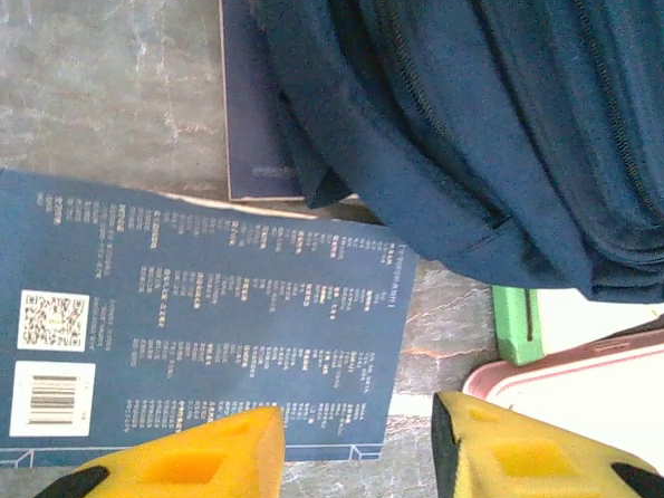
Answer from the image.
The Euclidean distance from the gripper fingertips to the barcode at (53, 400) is 0.16 metres.
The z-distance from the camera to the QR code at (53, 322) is 0.18 metres.
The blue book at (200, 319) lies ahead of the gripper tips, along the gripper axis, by 0.10 metres.
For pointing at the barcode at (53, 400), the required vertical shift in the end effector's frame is down.
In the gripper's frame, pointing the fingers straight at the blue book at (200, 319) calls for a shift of 0.07 metres left and 0.04 metres down.
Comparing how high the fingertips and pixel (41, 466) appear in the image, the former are higher.
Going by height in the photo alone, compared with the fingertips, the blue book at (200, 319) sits higher.
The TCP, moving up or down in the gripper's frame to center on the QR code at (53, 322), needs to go 0.03 metres down.
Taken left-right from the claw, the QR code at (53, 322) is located 0.13 metres left.
